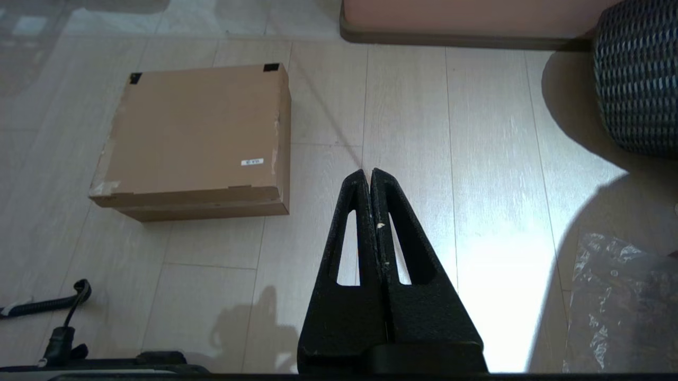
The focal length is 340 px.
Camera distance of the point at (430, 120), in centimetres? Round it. 80 cm, roughly.
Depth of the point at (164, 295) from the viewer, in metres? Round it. Its depth is about 0.69 m.
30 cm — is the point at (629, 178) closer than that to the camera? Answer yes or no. No.
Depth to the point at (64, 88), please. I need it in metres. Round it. 0.89 m.
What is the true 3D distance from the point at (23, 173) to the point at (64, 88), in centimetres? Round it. About 24 cm.
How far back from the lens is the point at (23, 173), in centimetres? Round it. That's 81 cm.
